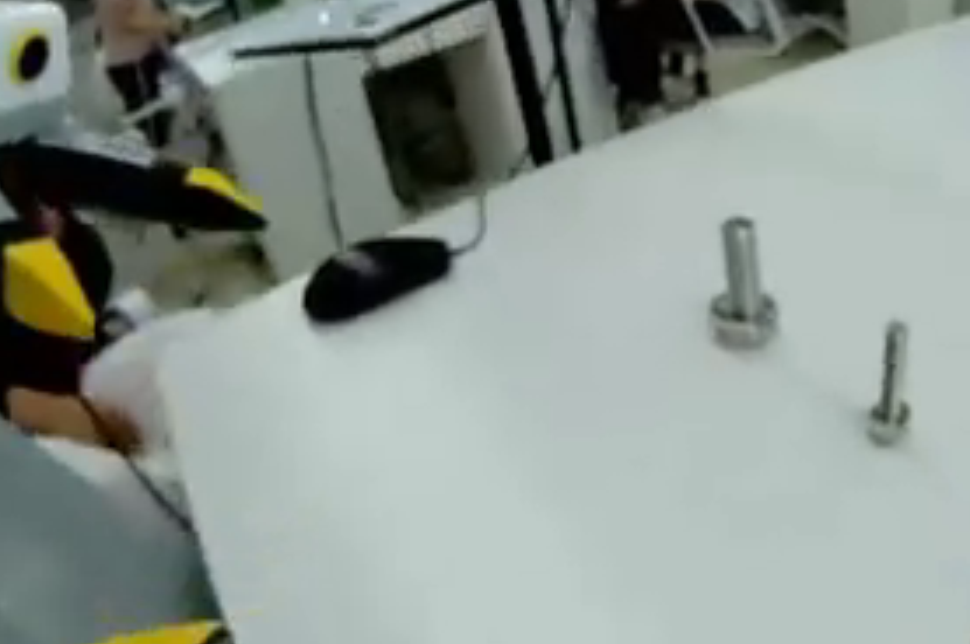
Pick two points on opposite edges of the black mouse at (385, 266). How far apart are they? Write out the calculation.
Real span: about 10.2 cm
Edge pixels: (307, 304), (440, 241)
Span in the image = sqrt((440 - 307)^2 + (304 - 241)^2) = 147 px
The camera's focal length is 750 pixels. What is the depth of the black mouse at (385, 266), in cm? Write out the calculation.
Depth = focal length * real span / span in the image = 750 * 10.2 / 147 = 52.0 cm
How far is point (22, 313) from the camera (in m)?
0.220
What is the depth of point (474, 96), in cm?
232.6
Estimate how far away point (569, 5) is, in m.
2.177
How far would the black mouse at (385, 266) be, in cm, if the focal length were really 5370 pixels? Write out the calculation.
Depth = focal length * real span / span in the image = 5370 * 10.2 / 147 = 372.6 cm
